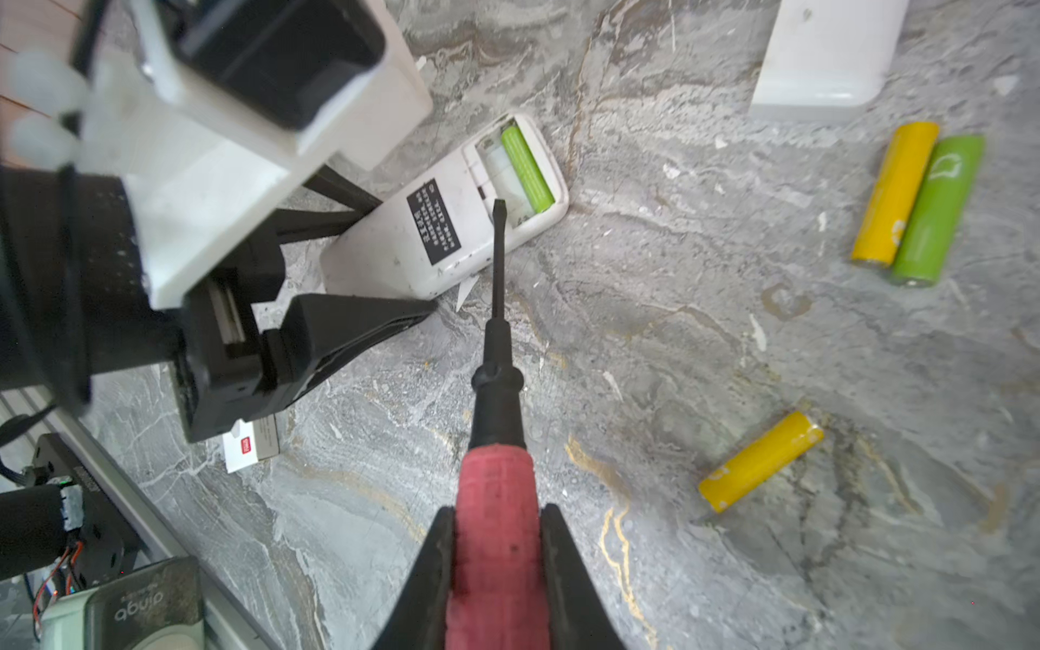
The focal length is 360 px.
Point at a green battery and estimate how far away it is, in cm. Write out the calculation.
Pixel: (518, 152)
Endpoints: (506, 127), (546, 209)
Size in pixels = √((546 - 506)² + (209 - 127)²) = 91 px
Actual size ≈ 4.1 cm
Distance from the camera = focal length · actual size / size in pixels = 360 · 4.1 / 91 = 16.2 cm
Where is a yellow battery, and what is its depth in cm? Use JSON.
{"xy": [897, 186], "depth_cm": 11.5}
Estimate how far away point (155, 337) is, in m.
0.11
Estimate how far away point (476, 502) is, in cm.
8.1
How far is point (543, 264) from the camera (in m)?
0.17
